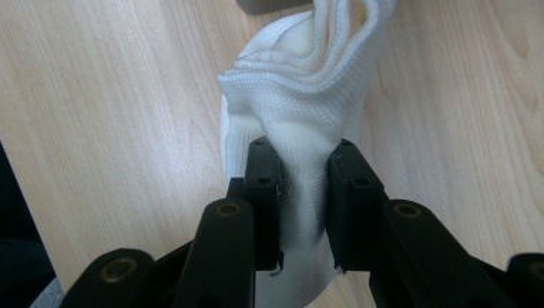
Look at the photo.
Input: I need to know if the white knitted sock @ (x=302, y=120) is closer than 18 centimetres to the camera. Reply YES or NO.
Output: YES
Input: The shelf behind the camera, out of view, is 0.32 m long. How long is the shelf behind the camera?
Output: 0.32 m
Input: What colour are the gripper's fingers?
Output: The gripper's fingers are black.
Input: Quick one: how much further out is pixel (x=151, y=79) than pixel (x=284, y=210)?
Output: 10.7 centimetres
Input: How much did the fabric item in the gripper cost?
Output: Can't tell from the photo.
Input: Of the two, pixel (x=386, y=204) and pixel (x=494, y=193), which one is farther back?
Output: pixel (x=494, y=193)
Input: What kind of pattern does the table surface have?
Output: A light wood grain.
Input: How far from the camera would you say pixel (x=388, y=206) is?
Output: 7.3 centimetres
